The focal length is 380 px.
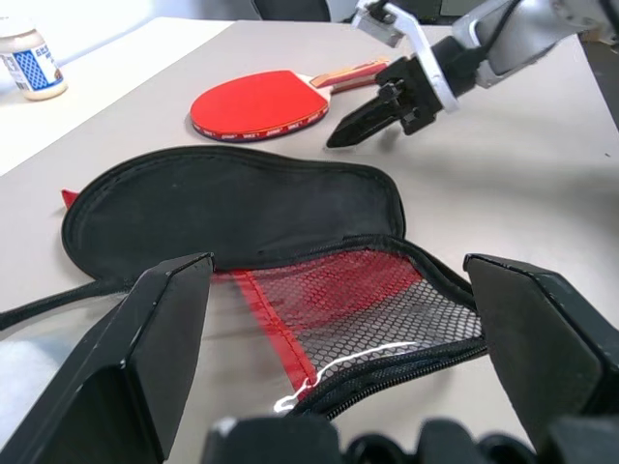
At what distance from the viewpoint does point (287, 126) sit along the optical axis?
0.433 metres

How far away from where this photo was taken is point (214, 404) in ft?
0.662

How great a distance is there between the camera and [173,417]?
0.072 meters

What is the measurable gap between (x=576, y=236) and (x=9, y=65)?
742 mm

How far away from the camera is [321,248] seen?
271mm

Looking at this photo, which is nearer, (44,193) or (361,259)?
(361,259)

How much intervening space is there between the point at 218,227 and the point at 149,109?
0.292m

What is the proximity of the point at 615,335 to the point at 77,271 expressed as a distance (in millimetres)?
316

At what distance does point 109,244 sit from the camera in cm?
30.0

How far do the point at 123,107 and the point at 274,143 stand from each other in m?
0.247

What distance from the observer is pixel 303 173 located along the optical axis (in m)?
0.353

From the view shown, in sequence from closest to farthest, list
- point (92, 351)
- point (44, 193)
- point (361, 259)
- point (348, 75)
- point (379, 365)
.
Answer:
1. point (92, 351)
2. point (379, 365)
3. point (361, 259)
4. point (44, 193)
5. point (348, 75)

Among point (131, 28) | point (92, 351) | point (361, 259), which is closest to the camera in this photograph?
point (92, 351)

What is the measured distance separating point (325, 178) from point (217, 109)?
21.4cm

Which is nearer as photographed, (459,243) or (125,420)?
(125,420)

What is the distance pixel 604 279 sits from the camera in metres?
0.258

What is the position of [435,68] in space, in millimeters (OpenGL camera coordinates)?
(105, 138, -314)

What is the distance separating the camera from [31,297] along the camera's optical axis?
267 millimetres

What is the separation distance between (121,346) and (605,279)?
0.306m

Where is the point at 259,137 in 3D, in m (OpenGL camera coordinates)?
(-0.056, 0.108, -0.429)

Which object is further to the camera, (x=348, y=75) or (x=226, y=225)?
(x=348, y=75)

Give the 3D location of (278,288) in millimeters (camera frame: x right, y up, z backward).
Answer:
(-20, -36, -250)

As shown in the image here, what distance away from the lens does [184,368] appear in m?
0.078
